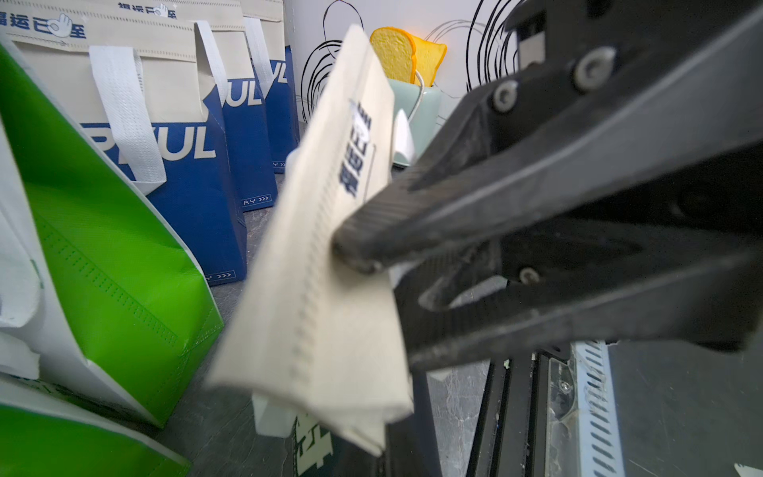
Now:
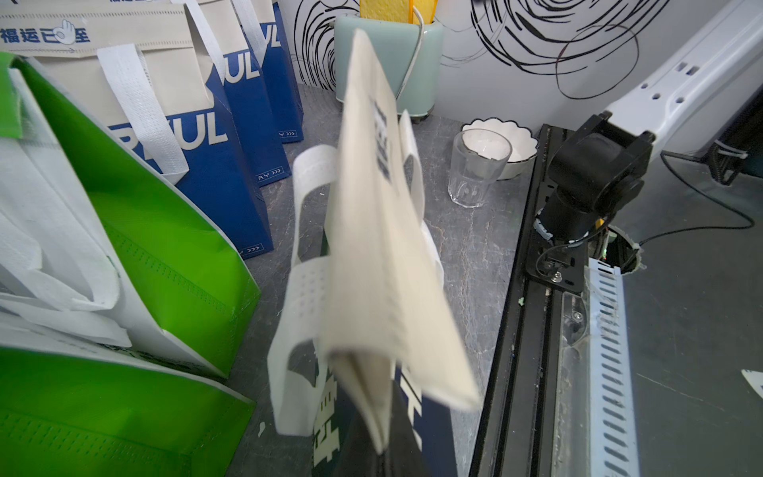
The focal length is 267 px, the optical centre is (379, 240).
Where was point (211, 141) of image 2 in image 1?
[197, 155]
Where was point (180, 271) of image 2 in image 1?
[129, 290]
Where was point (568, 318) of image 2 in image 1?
[556, 388]
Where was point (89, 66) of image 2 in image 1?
[77, 61]
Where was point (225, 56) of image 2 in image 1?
[230, 81]
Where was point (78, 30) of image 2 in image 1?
[75, 26]
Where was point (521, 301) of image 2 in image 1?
[506, 363]
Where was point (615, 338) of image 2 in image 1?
[605, 416]
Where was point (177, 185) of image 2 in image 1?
[148, 195]
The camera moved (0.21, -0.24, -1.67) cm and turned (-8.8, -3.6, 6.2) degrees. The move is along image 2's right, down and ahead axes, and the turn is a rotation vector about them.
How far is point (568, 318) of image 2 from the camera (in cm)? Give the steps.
Same point in image 1: (556, 388)
Lens distortion: small, but non-square pixels can throw off triangulation
Depth by eye ~ 32.0 cm
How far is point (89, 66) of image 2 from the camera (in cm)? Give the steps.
Same point in image 1: (77, 61)
Lens distortion: small, but non-square pixels can throw off triangulation
Depth by eye ~ 21.6 cm
